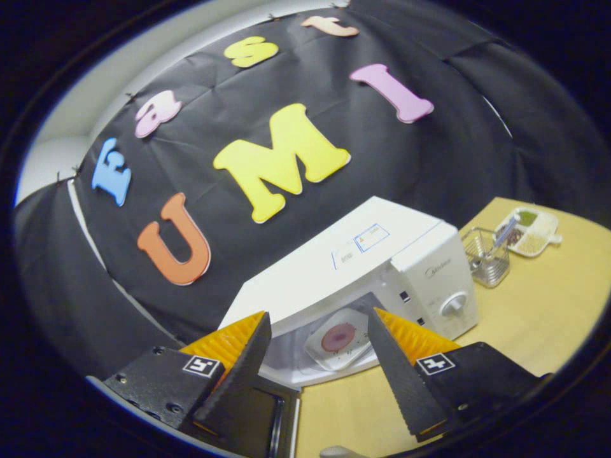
Q1. Is the spot at pixel column 463, row 340 or the spot at pixel column 394, row 157 the nearer one?
A) the spot at pixel column 394, row 157
B) the spot at pixel column 463, row 340
A1. B)

Q2. Depth reading at the spot at pixel column 447, row 187?
A) 260mm
B) 120mm
C) 564mm
D) 1224mm
A2. C)

Q3. Is the spot at pixel column 236, row 197 nearer than 400mm to the camera or not?
A) No
B) Yes
A3. A)

Q4. Find the real distance, not the image one, between the spot at pixel column 447, row 187 and the spot at pixel column 394, row 157.
A) 230mm
B) 148mm
C) 95mm
A4. A)

Q5. Straight-line distance, the spot at pixel column 463, row 340 to the spot at pixel column 445, row 138?
A) 694mm
B) 1356mm
A5. A)

Q6. At what distance from the camera does the spot at pixel column 183, row 228 appear?
A) 287mm
B) 627mm
A6. B)

